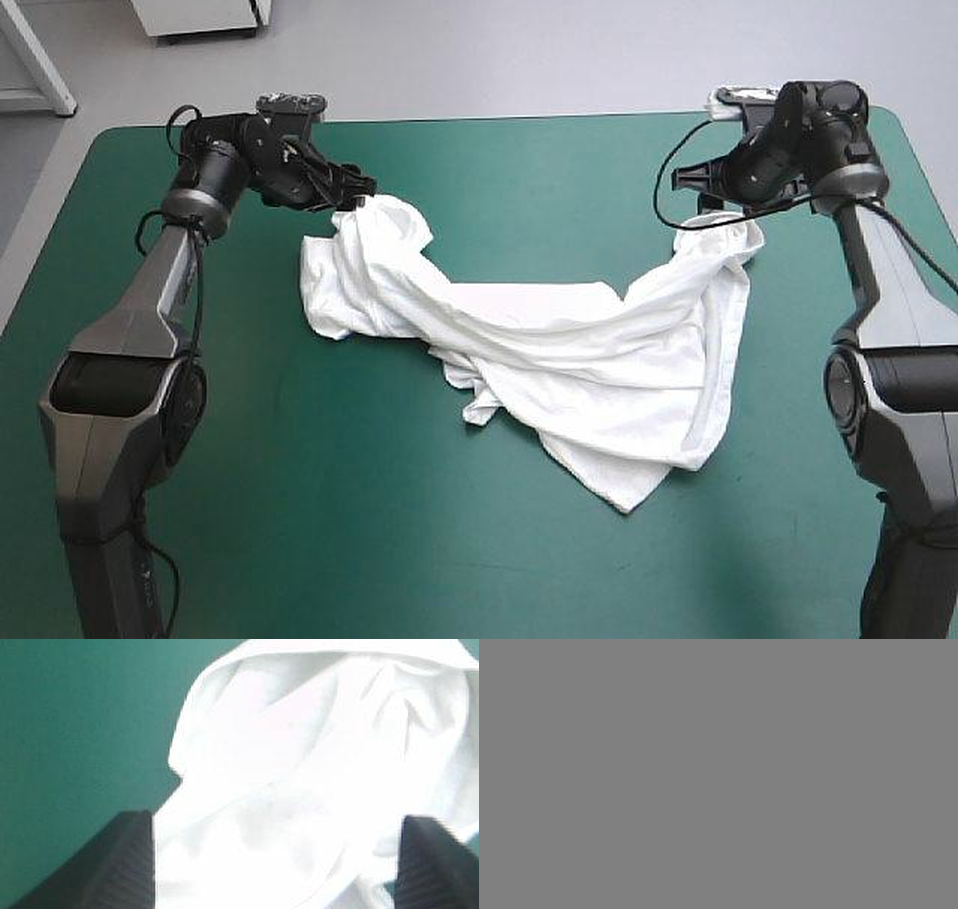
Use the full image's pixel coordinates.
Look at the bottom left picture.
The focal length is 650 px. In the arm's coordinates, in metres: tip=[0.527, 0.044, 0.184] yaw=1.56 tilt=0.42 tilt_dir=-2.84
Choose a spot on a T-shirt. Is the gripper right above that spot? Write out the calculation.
T-shirt: pixel (336, 734)
Going straight down, the gripper lands at: (308, 797)
Error right in the picture: about 0.009 m
Error up in the picture: about 0.021 m
Picture right, in the arm's axes = (cos(yaw), sin(yaw)) = (cos(1.56), sin(1.56)) = (0.011, 1.000)
Picture up, in the arm's axes = (-sin(yaw), cos(yaw)) = (-1.000, 0.011)
Move = error right * picture right + error up * picture up = 0.009 * (0.011, 1.000) + 0.021 * (-1.000, 0.011) = (-0.021, 0.009) m
Goal = tip + move = (0.527, 0.044) + (-0.021, 0.009) = (0.506, 0.053) m
Length of the move = sqrt((-0.021)^2 + 0.009^2) = 0.023 m
Lined up (within 0.02 m)? 0.023 >= 0.02, so no
